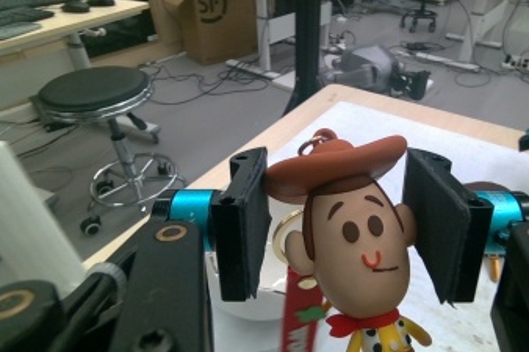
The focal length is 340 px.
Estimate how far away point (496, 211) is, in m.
0.082
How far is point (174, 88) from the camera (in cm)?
218.5
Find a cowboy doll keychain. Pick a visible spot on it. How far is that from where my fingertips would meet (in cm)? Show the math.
Where the fingertips would meet: pixel (335, 194), depth ~ 11.4 cm
Cowboy doll keychain: pixel (346, 251), depth ~ 8.4 cm
Forward = object depth - fingertip depth = 8.4 - 11.4 = -3.0 cm
Right of the fingertips ~ 0.0 cm
Down from the fingertips ~ 1.2 cm
Total distance = sqrt(forward**2 + right**2 + down**2) = sqrt((-3.0)**2 + 0.0**2 + 1.2**2) = 3.2 cm
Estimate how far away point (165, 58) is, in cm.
258.7
